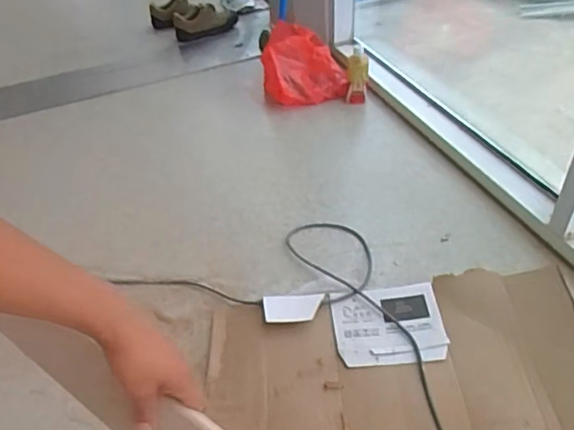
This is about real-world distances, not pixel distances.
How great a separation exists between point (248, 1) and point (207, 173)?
40.30 inches

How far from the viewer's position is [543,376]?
3.071ft

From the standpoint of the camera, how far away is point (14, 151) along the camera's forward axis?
62.46 inches

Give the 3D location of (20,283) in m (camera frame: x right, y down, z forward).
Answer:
(-0.216, 0.055, 0.434)

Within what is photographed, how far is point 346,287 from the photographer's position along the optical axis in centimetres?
112.0

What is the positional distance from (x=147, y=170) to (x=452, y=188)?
0.820 metres

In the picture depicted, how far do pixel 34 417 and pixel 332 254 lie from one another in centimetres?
66.7

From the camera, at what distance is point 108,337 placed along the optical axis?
0.500m

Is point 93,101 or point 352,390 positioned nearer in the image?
point 352,390

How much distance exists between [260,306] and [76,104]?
109.9cm

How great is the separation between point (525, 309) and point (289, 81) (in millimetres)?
944

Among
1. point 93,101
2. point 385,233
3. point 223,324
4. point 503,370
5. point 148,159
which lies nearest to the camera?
point 503,370

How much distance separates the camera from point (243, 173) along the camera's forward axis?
4.773ft

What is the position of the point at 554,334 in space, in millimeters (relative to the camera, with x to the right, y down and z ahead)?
(467, 207, 966)

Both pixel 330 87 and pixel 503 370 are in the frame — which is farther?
pixel 330 87

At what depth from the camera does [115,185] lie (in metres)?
1.474

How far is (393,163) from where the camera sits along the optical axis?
1390mm

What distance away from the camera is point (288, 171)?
144.6 centimetres

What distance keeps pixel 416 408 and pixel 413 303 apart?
0.705 ft

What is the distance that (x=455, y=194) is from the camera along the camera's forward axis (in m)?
1.305

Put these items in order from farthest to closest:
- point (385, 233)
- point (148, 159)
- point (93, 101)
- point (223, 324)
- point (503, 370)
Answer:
point (93, 101) → point (148, 159) → point (385, 233) → point (223, 324) → point (503, 370)

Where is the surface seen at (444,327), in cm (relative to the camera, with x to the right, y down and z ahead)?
(29.5, 21.1, 103.3)

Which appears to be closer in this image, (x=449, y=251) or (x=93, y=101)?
(x=449, y=251)
